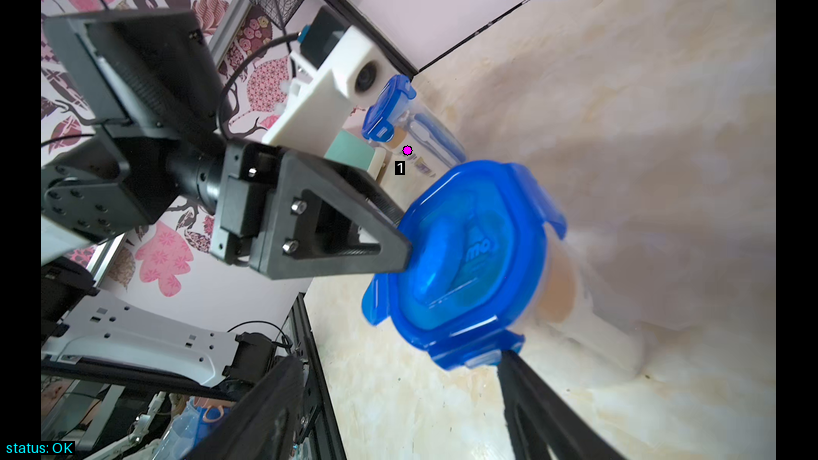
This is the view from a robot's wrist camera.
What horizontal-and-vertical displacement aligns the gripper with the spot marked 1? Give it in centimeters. Right: 0.9 centimeters, up: 1.2 centimeters
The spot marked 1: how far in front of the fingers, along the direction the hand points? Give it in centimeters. 29.4 centimeters
